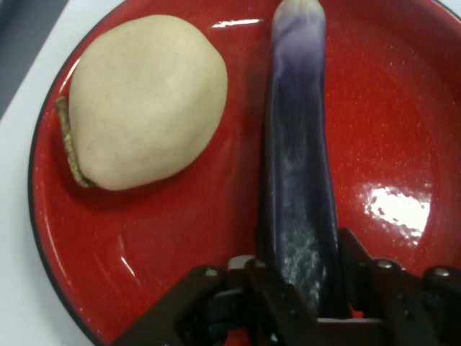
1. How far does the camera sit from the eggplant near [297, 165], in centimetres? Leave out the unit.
18.6
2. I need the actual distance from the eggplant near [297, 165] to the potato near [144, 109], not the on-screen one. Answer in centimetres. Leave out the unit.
7.1
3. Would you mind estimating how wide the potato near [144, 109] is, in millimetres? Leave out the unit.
83
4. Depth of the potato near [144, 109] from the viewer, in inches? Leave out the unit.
7.5
